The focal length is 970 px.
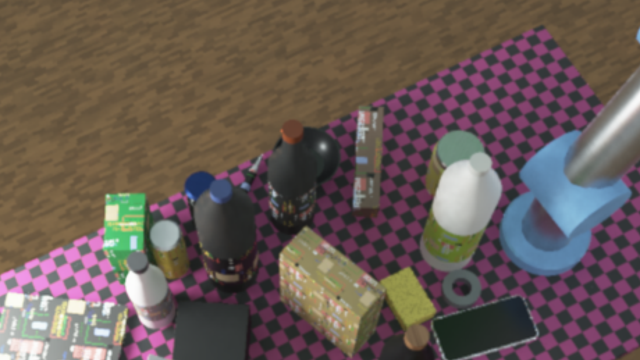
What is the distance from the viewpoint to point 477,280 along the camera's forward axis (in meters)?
1.59

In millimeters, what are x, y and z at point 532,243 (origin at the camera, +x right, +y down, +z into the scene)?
(342, 104, 1596)

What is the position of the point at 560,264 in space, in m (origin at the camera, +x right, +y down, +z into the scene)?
(0.384, 0.137, 1.586)

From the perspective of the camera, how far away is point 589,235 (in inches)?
63.41

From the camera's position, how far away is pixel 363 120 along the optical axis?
1.69m

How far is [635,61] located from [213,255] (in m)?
1.78

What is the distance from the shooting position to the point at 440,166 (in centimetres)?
157.8

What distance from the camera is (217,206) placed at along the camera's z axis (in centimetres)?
134.0

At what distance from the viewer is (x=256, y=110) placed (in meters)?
2.71

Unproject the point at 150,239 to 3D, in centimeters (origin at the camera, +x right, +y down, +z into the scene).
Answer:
(-26.1, 9.2, 147.8)

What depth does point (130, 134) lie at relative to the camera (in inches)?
105.13

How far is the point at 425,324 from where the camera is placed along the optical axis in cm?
157.2

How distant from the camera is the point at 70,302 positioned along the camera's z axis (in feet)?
5.09

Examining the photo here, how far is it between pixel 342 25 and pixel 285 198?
1428mm

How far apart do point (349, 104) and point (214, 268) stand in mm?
1304
